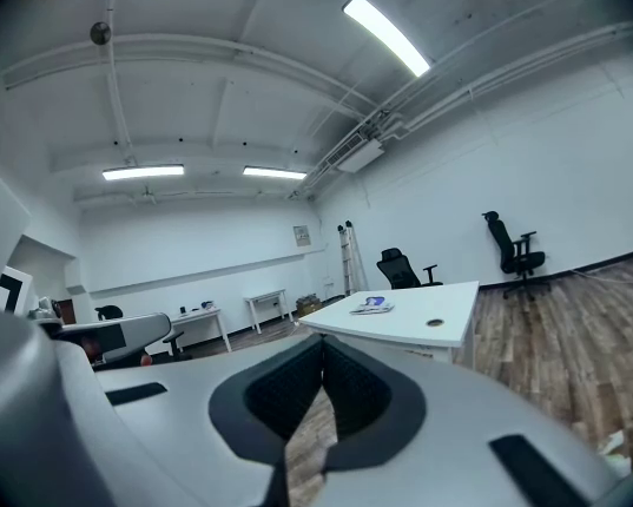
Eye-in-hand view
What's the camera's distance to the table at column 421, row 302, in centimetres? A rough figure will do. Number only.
75
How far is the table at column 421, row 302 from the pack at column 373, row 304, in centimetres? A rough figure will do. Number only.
23
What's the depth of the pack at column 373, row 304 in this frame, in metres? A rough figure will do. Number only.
0.85
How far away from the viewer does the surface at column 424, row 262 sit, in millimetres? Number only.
2770
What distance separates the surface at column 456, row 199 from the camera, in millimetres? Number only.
2187
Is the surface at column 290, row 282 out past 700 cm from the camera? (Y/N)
N
